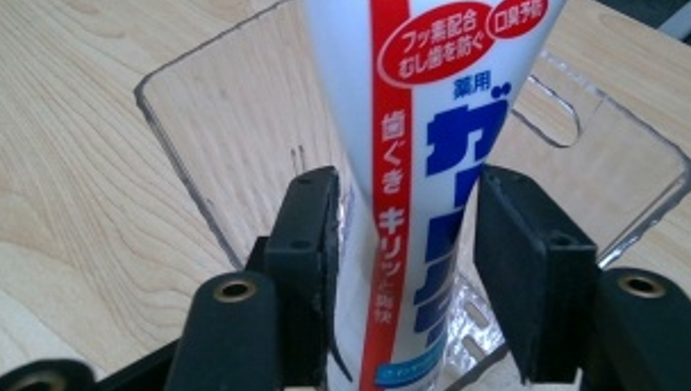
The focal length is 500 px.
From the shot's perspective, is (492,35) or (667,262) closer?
(492,35)

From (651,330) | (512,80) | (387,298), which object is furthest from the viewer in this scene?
(387,298)

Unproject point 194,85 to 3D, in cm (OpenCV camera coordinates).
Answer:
(-4.2, -3.1, 13.9)

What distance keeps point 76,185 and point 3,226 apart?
3.4cm

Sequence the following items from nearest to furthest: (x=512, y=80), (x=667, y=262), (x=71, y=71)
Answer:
1. (x=512, y=80)
2. (x=667, y=262)
3. (x=71, y=71)

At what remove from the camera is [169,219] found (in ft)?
0.763

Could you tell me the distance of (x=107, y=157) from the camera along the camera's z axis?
25.3cm

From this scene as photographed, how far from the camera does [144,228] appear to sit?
230mm

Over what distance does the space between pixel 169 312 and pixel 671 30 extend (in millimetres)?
1510

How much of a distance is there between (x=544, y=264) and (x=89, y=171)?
0.238 metres

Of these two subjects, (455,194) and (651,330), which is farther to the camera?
(455,194)

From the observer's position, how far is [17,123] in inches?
10.48

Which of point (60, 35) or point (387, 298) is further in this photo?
point (60, 35)

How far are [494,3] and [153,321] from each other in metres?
0.188

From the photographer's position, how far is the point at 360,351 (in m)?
0.123

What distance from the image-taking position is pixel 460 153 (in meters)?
0.083

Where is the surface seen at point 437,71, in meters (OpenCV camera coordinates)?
(0.014, -0.018, 0.072)

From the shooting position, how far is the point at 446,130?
7.9 centimetres

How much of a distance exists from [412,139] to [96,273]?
187mm

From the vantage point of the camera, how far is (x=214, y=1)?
1.060 feet

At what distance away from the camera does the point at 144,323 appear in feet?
0.677

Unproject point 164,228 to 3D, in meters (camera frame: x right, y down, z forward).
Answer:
(-0.082, 0.015, 0.230)

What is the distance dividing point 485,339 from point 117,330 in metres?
0.147
